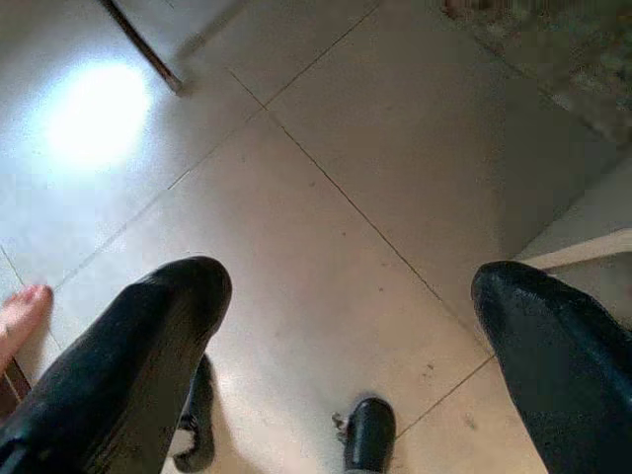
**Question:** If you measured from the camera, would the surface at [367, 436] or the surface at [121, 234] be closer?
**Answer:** The surface at [367, 436]

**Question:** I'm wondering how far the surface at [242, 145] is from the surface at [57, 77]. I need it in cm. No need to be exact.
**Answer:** 42 centimetres

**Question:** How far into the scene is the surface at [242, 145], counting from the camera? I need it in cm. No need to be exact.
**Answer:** 68 centimetres

